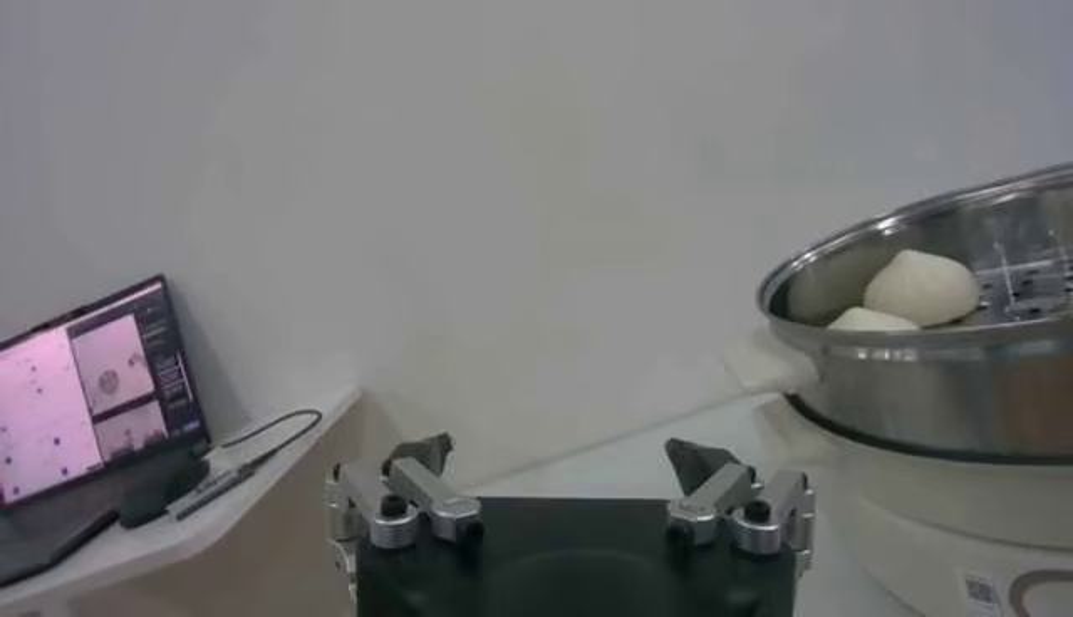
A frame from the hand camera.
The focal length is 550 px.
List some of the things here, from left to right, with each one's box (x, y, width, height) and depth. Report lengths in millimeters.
1. laptop: [0, 277, 208, 308], 771 mm
2. black computer mouse: [117, 459, 93, 69], 536 mm
3. white electric cooker: [754, 397, 319, 220], 316 mm
4. metal steamer pot: [758, 164, 315, 302], 255 mm
5. white steamed bun: [828, 307, 91, 25], 377 mm
6. white steamed bun: [863, 250, 116, 77], 422 mm

